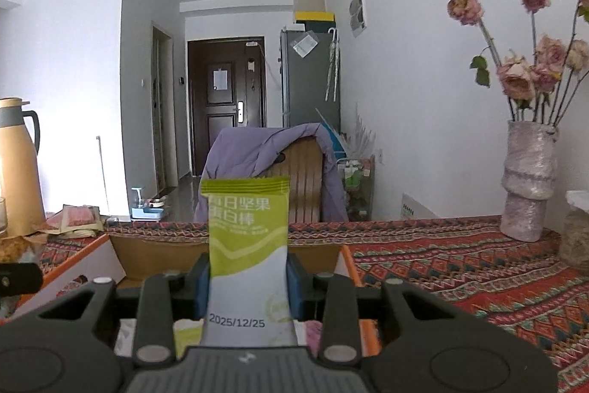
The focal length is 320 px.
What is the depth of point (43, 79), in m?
2.558
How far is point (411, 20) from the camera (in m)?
1.187
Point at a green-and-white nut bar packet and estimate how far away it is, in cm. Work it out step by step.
Location: (248, 240)
Opposite edges: (210, 264), (286, 261)
Span in pixels = sqrt((286 - 210)^2 + (264 - 261)^2) = 76 px
Physical span: about 2.9 cm
Depth = focal length * physical span / span in pixels = 320 * 2.9 / 76 = 12.2 cm
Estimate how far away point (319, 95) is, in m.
2.951
